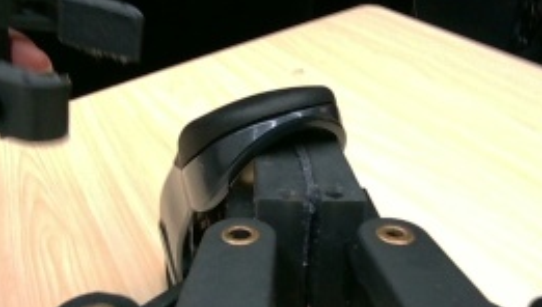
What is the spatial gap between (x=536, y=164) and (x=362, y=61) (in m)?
0.23

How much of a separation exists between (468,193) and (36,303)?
32.6cm

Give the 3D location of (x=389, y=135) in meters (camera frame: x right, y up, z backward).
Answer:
(0.110, 0.017, -0.425)

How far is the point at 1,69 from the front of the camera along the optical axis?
0.428 feet

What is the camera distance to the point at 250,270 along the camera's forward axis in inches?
2.49

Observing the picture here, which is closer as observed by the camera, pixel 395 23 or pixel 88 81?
pixel 395 23

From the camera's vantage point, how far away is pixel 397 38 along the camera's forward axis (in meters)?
0.58

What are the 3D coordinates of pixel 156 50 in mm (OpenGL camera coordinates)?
(-334, 301, -1293)

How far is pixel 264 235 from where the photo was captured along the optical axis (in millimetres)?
73

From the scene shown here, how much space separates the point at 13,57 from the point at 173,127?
0.841 ft

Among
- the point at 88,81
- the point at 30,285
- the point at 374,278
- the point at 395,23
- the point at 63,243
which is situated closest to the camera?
the point at 374,278

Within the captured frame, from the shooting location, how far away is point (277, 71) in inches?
20.96

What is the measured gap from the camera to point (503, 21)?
1.45 metres

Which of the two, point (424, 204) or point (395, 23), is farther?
point (395, 23)

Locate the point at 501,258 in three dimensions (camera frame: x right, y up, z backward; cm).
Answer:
(15.5, -7.0, -31.2)

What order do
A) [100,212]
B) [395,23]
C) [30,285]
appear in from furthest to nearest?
[395,23] > [100,212] > [30,285]

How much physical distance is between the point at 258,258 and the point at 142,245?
0.29 m

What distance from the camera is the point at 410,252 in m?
0.07

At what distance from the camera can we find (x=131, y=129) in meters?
0.46

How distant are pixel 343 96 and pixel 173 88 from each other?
0.636 feet

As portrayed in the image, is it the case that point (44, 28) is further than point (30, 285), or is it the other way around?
point (30, 285)

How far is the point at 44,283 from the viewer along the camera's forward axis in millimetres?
311

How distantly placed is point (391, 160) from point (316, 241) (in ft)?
1.08
